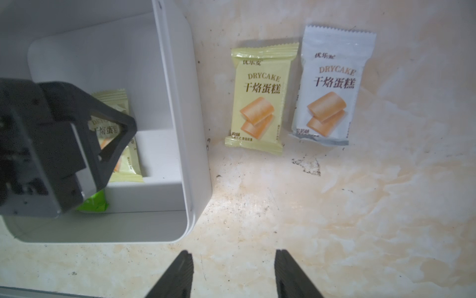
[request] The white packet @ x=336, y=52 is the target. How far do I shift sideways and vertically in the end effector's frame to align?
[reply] Right: 7.9 cm, up: 9.7 cm.
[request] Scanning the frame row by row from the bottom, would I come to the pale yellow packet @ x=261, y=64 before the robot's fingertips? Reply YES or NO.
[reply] NO.
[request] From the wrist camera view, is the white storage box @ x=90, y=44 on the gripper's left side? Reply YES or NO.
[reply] YES.
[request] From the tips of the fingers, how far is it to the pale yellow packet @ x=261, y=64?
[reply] 13.0 cm.
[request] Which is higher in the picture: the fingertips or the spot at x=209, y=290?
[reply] The fingertips.
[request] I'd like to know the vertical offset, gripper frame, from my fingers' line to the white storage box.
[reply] Up: 10.6 cm.
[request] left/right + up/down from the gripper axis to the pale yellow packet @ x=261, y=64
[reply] Right: 2.1 cm, up: 8.9 cm.
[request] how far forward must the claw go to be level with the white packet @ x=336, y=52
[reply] 9.1 cm.
